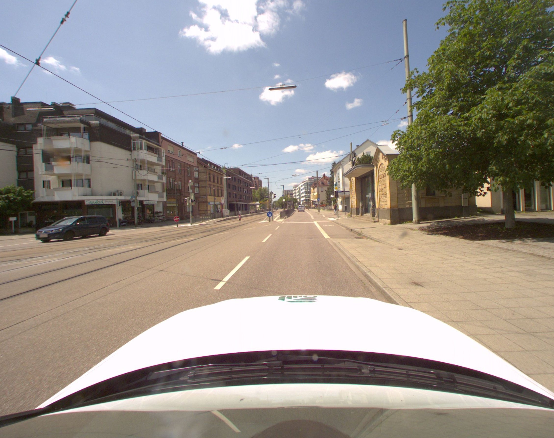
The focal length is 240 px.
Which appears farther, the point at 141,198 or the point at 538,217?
the point at 141,198

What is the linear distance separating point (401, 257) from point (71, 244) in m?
17.2

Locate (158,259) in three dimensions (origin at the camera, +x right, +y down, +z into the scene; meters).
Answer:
(-3.80, 1.28, 8.14)

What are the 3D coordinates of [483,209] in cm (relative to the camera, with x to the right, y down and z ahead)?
(1467, -67, 1575)

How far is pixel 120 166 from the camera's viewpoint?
32174 mm

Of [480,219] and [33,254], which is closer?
[33,254]

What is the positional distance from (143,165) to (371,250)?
3821 cm

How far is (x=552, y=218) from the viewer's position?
37.9 ft

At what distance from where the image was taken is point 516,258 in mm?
5190

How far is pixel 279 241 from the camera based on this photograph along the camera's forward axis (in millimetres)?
10883

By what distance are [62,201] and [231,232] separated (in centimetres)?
2531

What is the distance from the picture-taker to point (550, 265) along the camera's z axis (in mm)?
4488

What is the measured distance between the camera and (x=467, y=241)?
7613 millimetres

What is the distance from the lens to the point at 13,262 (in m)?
9.18

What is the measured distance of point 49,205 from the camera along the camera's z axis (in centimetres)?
3147

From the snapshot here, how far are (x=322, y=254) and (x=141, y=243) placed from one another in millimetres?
10240

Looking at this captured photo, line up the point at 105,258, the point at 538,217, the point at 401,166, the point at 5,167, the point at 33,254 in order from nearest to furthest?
the point at 105,258 → the point at 401,166 → the point at 33,254 → the point at 538,217 → the point at 5,167

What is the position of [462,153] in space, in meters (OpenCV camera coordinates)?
(7.34, -2.56, 8.71)

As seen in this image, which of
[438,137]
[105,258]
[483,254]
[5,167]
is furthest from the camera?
[5,167]

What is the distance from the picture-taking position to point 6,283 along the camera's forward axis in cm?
619

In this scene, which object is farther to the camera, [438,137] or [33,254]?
[33,254]

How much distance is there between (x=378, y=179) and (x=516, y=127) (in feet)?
35.2

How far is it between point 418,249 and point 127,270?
8.51 metres
